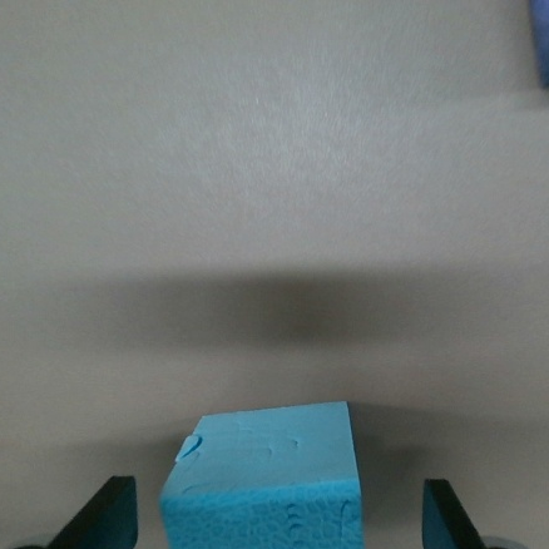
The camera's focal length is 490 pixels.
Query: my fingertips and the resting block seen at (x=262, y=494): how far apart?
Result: 2.8 centimetres
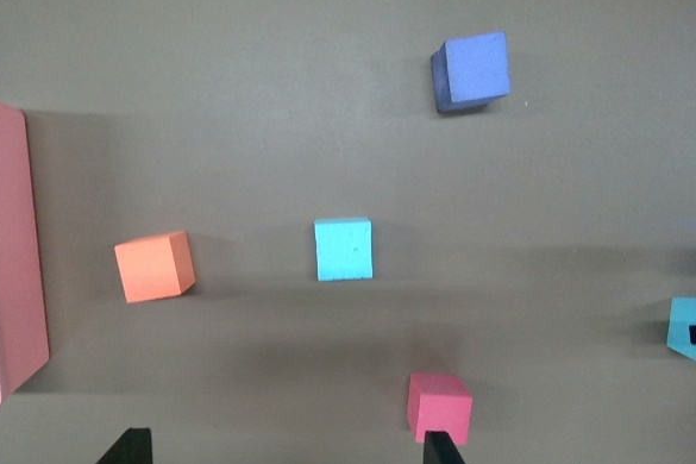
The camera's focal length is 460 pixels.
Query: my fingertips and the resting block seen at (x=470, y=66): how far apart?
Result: 41.2 centimetres
